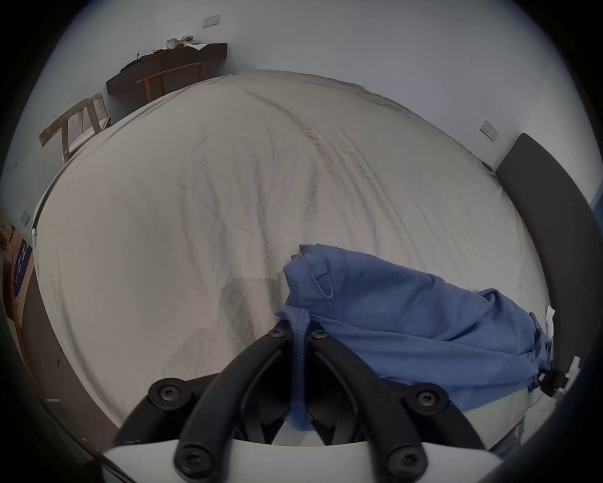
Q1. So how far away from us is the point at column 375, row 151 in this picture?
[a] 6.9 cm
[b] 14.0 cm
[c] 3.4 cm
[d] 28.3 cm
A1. [d]

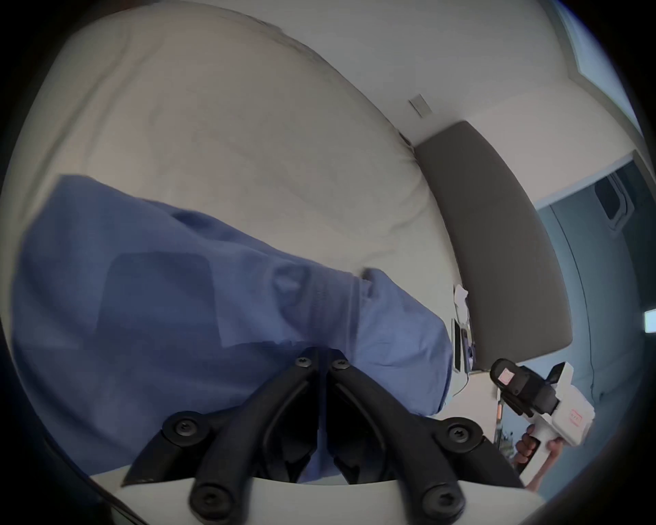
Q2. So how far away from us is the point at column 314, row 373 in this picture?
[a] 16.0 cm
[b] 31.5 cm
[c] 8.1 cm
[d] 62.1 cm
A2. [c]

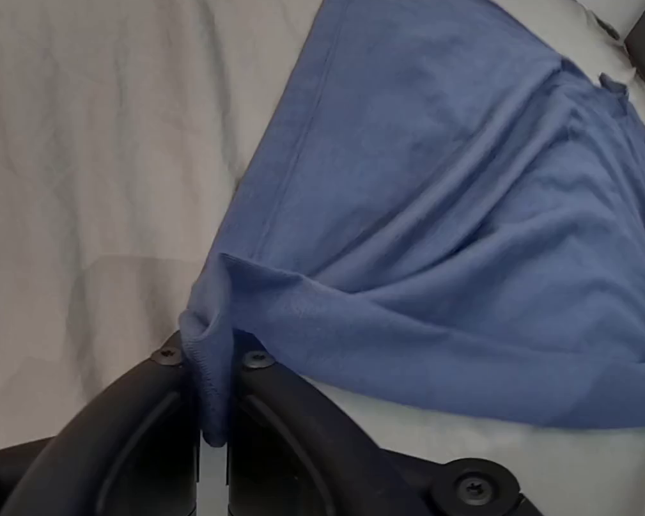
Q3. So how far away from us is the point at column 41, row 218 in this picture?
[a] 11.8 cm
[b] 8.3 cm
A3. [a]

